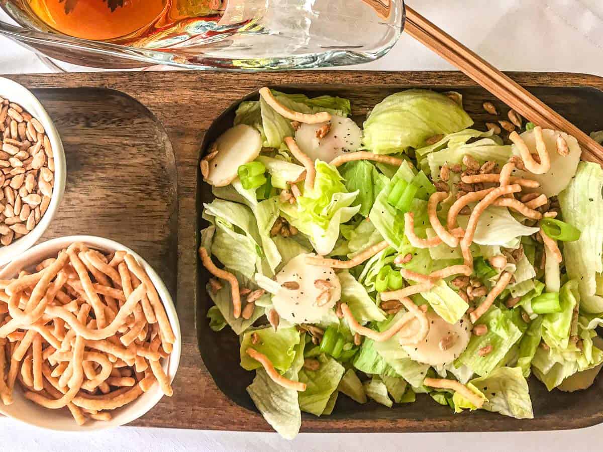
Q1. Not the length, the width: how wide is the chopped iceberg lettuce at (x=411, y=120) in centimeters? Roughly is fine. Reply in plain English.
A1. About 3 cm, judging by the image.

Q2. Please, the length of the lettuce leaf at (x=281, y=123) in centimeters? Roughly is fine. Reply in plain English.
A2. 6 cm.

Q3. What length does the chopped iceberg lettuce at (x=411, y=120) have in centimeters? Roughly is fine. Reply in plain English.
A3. Best guess, 5 cm.

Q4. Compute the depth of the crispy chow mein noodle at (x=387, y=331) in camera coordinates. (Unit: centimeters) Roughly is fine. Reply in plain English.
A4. Depth: 42 cm.

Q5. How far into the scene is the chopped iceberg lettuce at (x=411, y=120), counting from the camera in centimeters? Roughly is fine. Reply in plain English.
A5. Maybe 42 cm.

